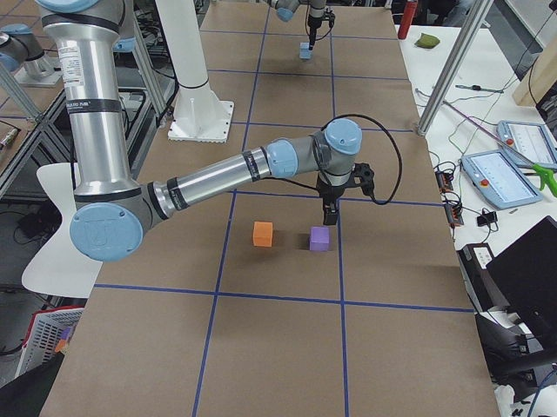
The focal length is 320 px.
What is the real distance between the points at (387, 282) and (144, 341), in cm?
76.9
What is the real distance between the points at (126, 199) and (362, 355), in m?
0.755
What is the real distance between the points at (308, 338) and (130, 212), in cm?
63.0
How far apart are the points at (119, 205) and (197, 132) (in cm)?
88.4
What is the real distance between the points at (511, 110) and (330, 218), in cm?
150.4
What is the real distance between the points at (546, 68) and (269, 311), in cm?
173.2
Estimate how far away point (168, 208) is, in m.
0.739
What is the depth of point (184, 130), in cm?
143.1
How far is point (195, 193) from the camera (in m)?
0.745
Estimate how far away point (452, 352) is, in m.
0.919
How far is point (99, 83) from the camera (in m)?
0.552
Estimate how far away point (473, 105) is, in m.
1.728
